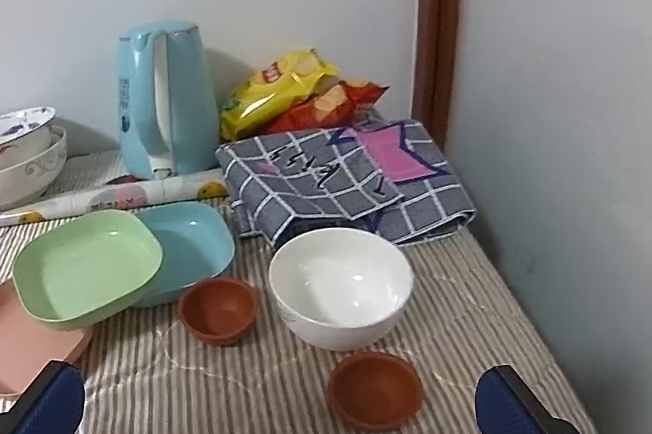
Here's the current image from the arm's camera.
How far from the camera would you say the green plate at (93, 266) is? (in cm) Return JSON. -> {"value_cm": 44.2}
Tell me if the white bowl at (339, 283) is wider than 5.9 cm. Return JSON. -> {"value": true}
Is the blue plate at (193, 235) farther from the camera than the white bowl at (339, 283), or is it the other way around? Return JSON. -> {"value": "blue plate"}
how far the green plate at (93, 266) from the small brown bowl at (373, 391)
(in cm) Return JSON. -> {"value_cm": 29.4}
